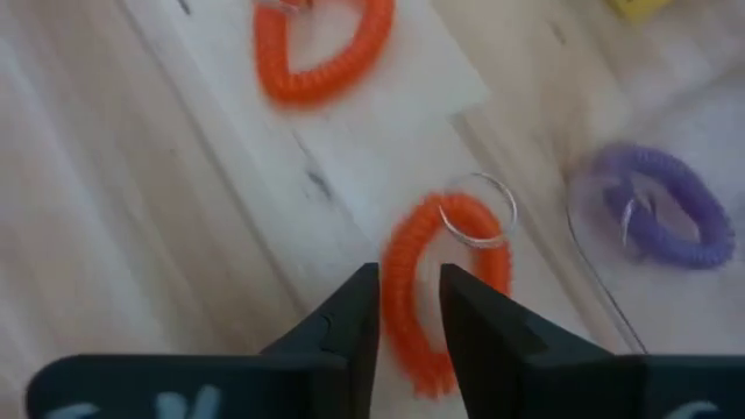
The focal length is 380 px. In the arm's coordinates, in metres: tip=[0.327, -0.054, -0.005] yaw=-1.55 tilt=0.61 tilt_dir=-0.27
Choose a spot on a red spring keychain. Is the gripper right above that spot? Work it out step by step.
Red spring keychain: pixel (401, 279)
Spot straight below the gripper: (410, 276)
Error right in the image ≈ -0.003 m
Error up in the image ≈ -0.001 m
Image right, in the arm's axes = (cos(yaw), sin(yaw)) = (cos(-1.55), sin(-1.55)) = (0.021, -1.000)
Image up, in the arm's axes = (-sin(yaw), cos(yaw)) = (1.000, 0.021)
Move = error right · image right + error up · image up = -0.003 · (0.021, -1.000) + (-0.001) · (1.000, 0.021) = (-0.001, 0.003) m
New position = tip + move = (0.327, -0.054) + (-0.001, 0.003) = (0.326, -0.051) m
Length of the move = √((-0.001)² + 0.003²) = 0.003 m
Lined up (within 0.02 m)? 0.003 < 0.02, so yes
